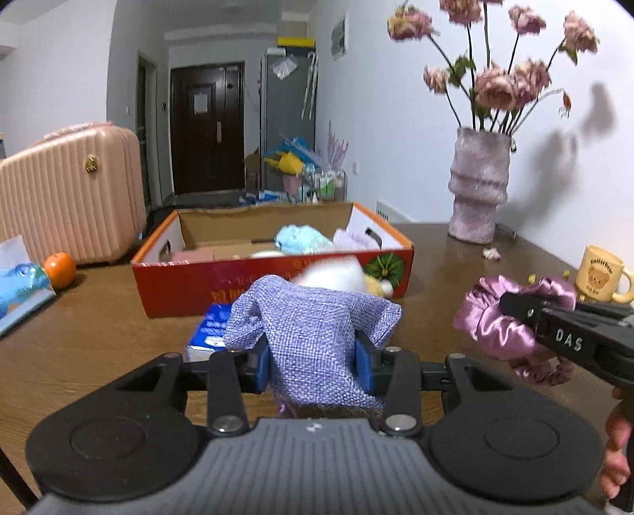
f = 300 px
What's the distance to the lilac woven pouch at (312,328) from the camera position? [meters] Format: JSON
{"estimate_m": 0.130}

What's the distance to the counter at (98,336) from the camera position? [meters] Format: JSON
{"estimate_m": 0.269}

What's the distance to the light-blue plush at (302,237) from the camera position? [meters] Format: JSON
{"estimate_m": 0.455}

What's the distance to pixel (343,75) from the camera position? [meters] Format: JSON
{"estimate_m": 1.855}

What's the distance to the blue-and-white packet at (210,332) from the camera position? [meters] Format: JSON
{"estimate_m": 0.255}

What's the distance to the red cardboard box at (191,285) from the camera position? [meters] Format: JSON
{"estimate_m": 0.301}

